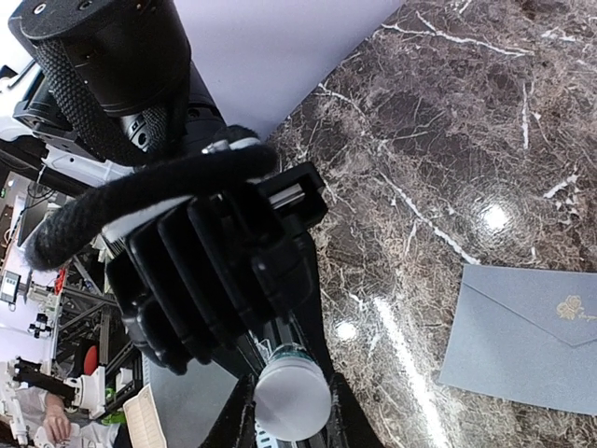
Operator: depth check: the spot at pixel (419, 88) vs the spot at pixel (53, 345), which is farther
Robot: spot at pixel (53, 345)
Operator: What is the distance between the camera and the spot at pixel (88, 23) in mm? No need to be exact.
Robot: 73
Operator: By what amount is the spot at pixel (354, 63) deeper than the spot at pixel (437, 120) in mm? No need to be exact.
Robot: 151
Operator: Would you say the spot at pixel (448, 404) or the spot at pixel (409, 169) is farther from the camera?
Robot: spot at pixel (409, 169)
